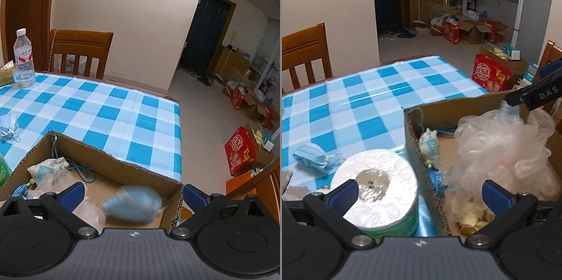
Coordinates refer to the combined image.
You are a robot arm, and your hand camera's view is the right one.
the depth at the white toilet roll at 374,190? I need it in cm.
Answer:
20
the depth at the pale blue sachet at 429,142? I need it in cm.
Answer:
31
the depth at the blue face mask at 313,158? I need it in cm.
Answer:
30
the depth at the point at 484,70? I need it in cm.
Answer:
169
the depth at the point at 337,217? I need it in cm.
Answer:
7
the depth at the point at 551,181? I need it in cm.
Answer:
19
